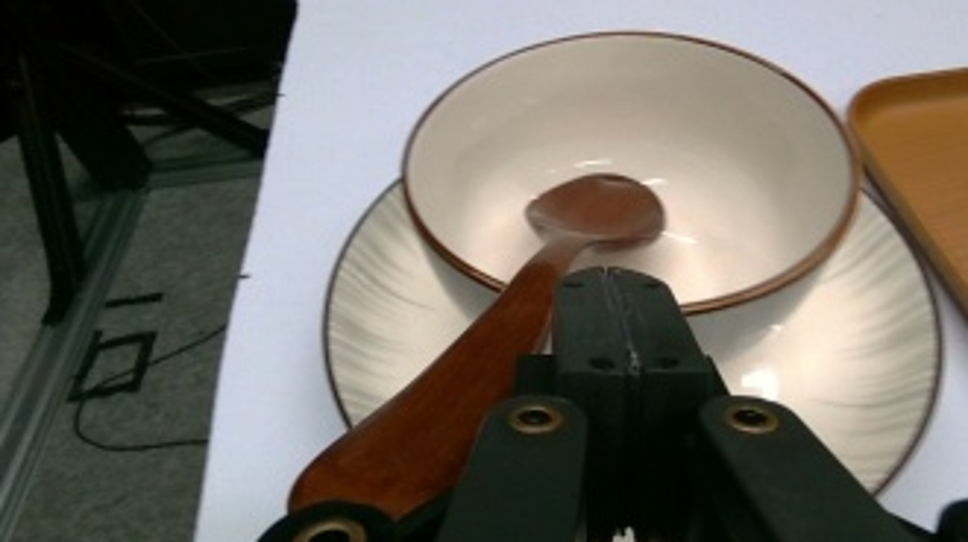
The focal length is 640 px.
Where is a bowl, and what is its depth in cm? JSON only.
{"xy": [670, 109], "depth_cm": 20.6}
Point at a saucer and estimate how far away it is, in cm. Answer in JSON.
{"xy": [840, 361], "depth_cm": 19.5}
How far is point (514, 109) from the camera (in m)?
0.200
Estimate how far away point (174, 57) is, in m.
1.350
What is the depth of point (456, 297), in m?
0.161
